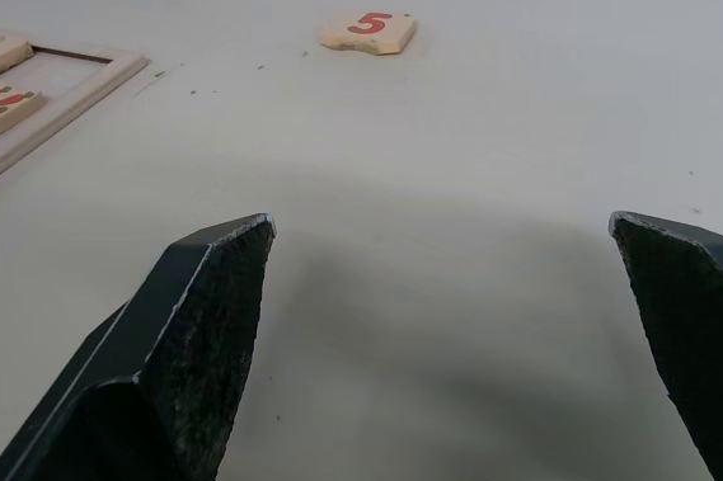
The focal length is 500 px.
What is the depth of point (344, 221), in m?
0.130
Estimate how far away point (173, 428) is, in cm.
6.0
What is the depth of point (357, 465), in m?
0.087
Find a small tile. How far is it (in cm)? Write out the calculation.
Position in the image: (378, 33)
Edge pixels: (322, 29), (412, 35)
Apparent span = √((412 - 322)² + (35 - 29)²) = 90 px
Physical span ≈ 3.7 cm
Distance = focal length × physical span / apparent span = 500 × 3.7 / 90 = 20.6 cm
